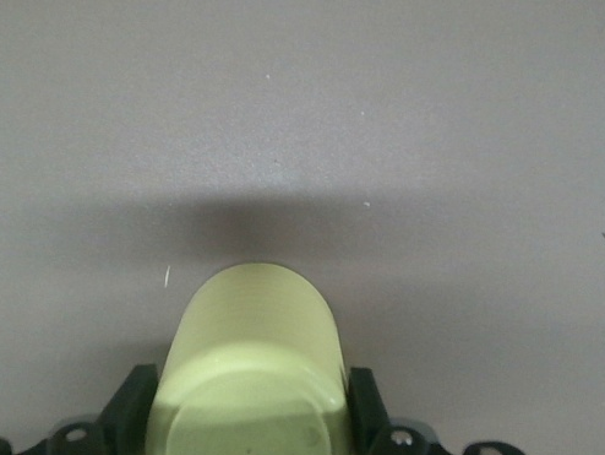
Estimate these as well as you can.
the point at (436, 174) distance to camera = 21.2 cm
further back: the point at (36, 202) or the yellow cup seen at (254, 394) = the point at (36, 202)
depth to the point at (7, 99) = 19.6 cm
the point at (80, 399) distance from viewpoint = 20.4 cm
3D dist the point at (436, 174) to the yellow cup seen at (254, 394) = 13.1 cm
